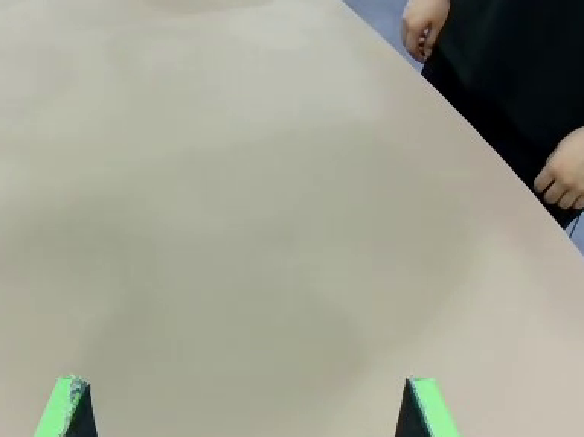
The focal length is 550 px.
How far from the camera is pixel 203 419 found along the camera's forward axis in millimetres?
378

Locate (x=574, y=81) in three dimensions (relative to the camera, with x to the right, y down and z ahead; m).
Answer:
(0.402, -0.196, 0.691)

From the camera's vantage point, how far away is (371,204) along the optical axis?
546 mm

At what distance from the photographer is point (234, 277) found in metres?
0.462

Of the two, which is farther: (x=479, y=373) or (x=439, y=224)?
(x=439, y=224)

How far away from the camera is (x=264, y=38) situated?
71.2 cm

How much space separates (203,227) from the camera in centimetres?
49.0

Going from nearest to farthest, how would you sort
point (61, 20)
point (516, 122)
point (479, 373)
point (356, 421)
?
point (356, 421) < point (479, 373) < point (61, 20) < point (516, 122)

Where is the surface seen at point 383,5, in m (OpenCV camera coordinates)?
(0.539, -1.211, 2.937)

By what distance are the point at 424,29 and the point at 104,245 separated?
0.694m

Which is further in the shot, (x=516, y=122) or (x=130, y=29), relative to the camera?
(x=516, y=122)

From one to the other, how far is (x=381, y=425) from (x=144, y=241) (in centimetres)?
25.5

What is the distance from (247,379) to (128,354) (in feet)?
0.309

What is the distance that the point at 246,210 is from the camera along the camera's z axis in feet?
1.683

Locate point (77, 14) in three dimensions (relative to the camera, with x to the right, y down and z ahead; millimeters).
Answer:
(-296, -295, 698)

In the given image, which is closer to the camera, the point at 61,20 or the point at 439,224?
the point at 439,224

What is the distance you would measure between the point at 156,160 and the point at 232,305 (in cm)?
18.1

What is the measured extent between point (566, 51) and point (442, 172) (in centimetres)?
29.9

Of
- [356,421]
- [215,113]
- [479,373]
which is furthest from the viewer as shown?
[215,113]

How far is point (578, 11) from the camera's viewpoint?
2.112 feet

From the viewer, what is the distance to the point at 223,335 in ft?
1.395

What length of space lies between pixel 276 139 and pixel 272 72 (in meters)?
0.126

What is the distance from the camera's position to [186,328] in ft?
1.389
